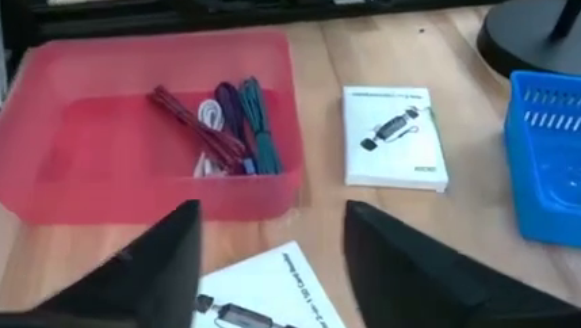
The spot at pixel (85, 21) is how far from the spot at pixel (259, 29) in cm? 22.4
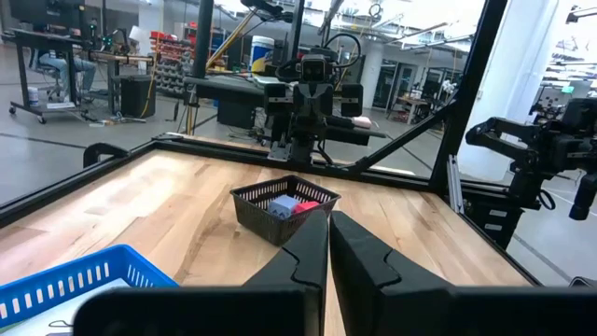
The spot at pixel (82, 26) is how far from the spot at pixel (133, 103) in cm? 85.1
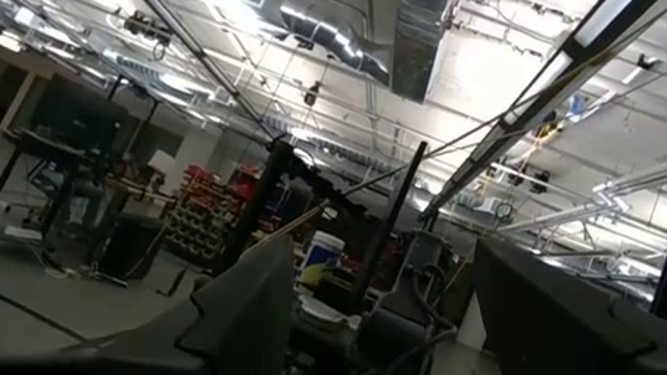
The spot at pixel (292, 113) is how far from the spot at pixel (209, 143) in cm? 93.5
